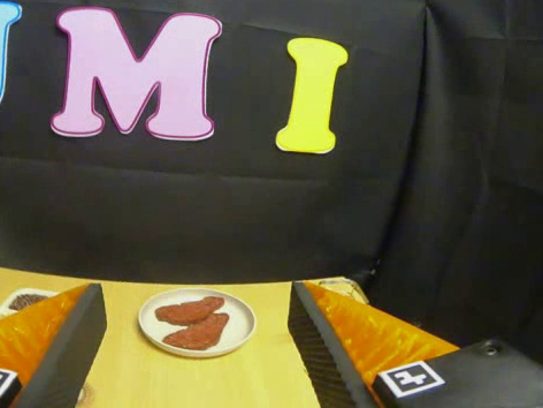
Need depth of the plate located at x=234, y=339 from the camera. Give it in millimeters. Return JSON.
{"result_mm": 579}
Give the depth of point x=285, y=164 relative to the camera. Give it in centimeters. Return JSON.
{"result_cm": 86.2}
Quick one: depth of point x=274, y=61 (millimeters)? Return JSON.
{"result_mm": 773}
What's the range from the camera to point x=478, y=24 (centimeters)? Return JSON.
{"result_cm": 74.8}
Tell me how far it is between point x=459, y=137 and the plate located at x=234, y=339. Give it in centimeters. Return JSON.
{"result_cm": 72.9}
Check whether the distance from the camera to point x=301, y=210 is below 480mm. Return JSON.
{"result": false}
